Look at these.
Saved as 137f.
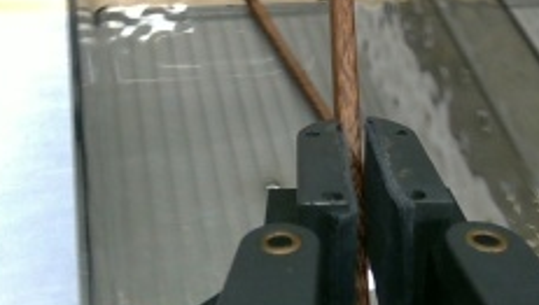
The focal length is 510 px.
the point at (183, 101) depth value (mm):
266
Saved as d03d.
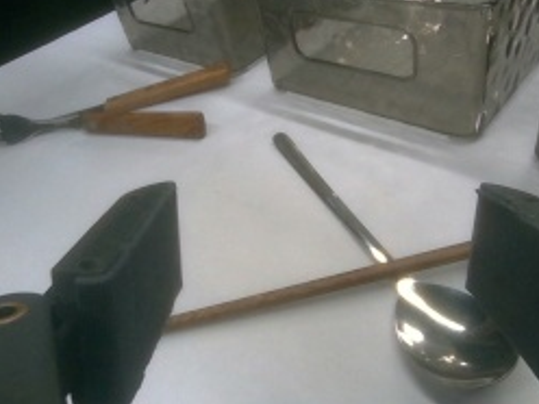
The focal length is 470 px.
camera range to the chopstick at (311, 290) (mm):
200
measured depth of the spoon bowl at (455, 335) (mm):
159
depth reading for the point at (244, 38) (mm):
353
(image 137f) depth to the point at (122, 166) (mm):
241
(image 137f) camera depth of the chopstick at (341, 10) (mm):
116
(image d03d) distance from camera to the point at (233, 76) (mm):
363
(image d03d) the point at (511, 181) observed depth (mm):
227
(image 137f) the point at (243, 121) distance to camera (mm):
264
